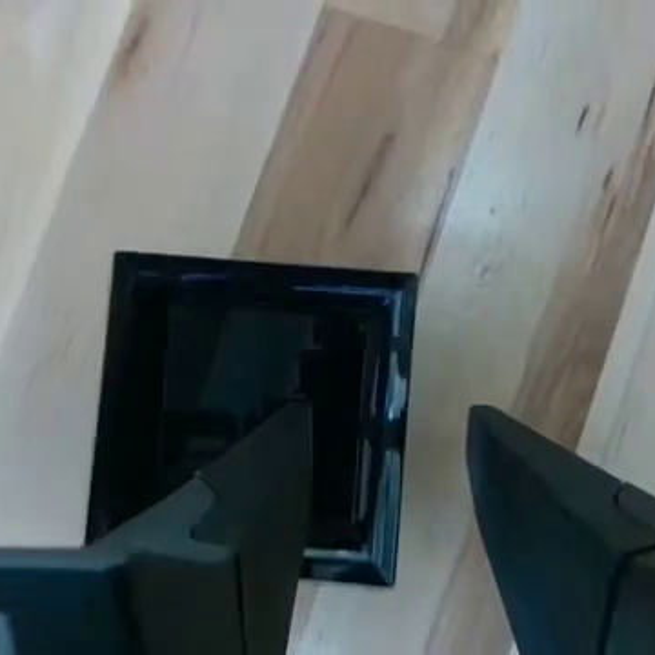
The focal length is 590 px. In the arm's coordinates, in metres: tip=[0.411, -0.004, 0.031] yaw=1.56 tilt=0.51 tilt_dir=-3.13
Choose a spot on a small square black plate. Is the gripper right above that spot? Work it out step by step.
Small square black plate: at (177, 372)
Going straight down, the gripper lands at: (399, 435)
Offset right in the image ≈ -0.044 m
Offset up in the image ≈ 0.014 m
Image right, in the arm's axes = (cos(yaw), sin(yaw)) = (cos(1.56), sin(1.56)) = (0.011, 1.000)
Image up, in the arm's axes = (-sin(yaw), cos(yaw)) = (-1.000, 0.011)
Move = offset right · image right + offset up · image up = -0.044 · (0.011, 1.000) + 0.014 · (-1.000, 0.011) = (-0.014, -0.044) m
New position = tip + move = (0.411, -0.004) + (-0.014, -0.044) = (0.397, -0.048) m
Length of the move = √((-0.014)² + (-0.044)²) = 0.046 m
Lined up (within 0.02 m)? 0.046 ≥ 0.02, so no
